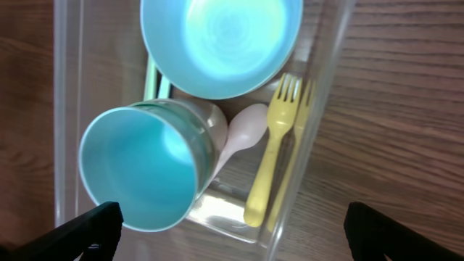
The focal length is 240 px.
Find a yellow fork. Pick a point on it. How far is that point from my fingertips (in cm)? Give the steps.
Where the fingertips would meet: pixel (229, 215), depth ~ 9.5 cm
Yellow fork: pixel (283, 109), depth ~ 21.4 cm
Forward = object depth - fingertip depth = 21.4 - 9.5 = 11.9 cm
Right of the fingertips ~ 4.8 cm
Down from the fingertips ~ -5.3 cm
Distance = sqrt(forward**2 + right**2 + down**2) = sqrt(11.9**2 + 4.8**2 + (-5.3)**2) = 13.9 cm
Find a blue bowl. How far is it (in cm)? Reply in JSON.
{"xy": [220, 43], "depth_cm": 20.9}
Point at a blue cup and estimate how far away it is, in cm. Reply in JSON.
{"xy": [146, 159], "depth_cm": 18.1}
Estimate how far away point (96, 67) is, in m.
0.282
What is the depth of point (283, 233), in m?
0.253
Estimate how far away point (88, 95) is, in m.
0.294
